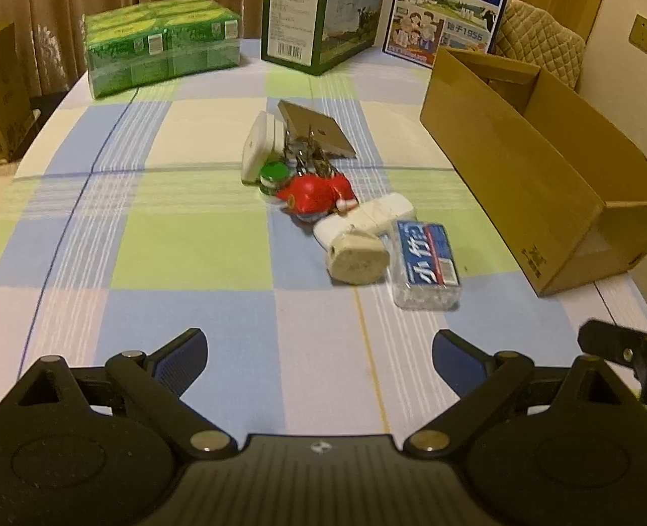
What's the z-distance of point 210,159 from the camera (inches)? Number only.
16.5

Which one is deeper in the image, point 446,427 or point 134,121?
point 134,121

Which is closest to the camera between point 182,274 and point 410,65?
point 182,274

Report the depth value at point 315,391. Report lengths in inches. Number only.
10.4

